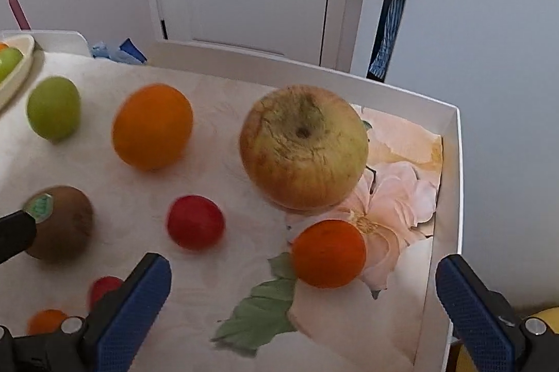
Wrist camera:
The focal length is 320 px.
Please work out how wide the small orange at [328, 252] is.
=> 3.8 cm
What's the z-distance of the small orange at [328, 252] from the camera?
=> 14.9 cm
